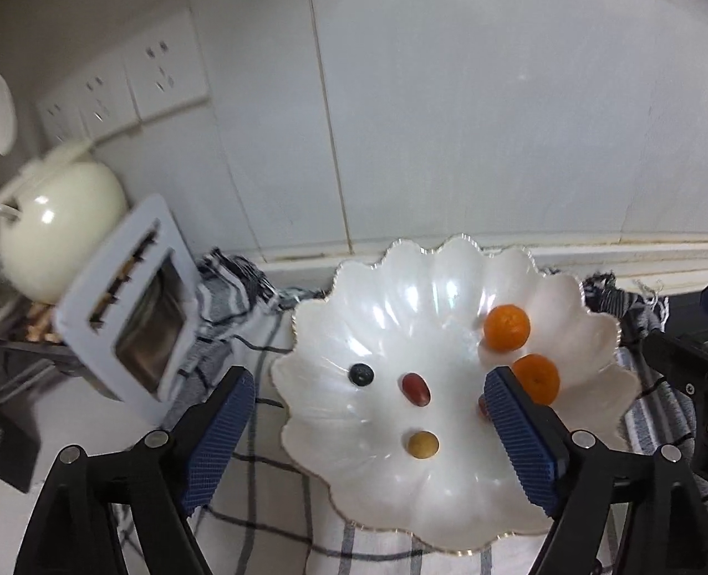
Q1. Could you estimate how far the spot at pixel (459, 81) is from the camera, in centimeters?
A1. 24.0 cm.

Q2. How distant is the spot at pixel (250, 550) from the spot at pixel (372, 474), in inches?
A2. They're about 4.7 in apart.

